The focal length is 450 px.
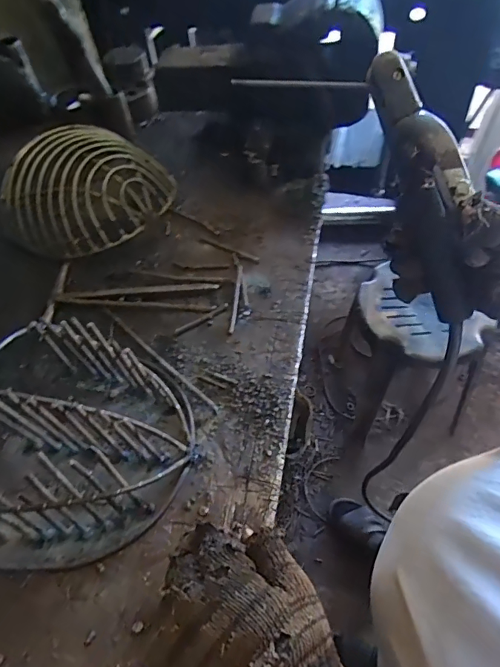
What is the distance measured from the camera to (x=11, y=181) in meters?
0.64

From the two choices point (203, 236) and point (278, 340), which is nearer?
point (278, 340)

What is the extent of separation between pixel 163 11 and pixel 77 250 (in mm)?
1031

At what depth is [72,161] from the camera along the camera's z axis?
594 millimetres

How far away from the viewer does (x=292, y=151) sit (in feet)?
2.27

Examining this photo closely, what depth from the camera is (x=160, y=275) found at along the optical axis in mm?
604

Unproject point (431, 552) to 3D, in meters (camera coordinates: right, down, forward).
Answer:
(0.117, 0.140, 0.291)

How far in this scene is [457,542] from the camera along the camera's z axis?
277 millimetres

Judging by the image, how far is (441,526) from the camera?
0.989 ft

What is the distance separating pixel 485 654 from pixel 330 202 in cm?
182.9

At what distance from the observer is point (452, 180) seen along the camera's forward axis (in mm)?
351

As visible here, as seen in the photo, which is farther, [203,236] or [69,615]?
[203,236]

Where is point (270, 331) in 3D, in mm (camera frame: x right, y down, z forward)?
(25, -2, 537)

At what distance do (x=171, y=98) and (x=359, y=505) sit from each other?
42.24 inches

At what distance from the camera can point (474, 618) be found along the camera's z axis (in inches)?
9.18

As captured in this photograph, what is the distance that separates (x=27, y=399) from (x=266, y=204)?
43.5 cm

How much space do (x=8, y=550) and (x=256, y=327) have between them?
1.092 feet

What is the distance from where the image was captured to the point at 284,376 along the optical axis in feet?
1.63

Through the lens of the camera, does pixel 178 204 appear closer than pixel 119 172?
No

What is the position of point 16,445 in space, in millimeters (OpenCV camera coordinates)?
(-248, 119, 482)

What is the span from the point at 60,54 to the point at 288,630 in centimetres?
142.3

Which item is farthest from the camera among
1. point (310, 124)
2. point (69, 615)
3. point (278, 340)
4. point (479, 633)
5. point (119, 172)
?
point (310, 124)

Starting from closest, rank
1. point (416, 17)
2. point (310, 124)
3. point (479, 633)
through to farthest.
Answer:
point (479, 633), point (310, 124), point (416, 17)
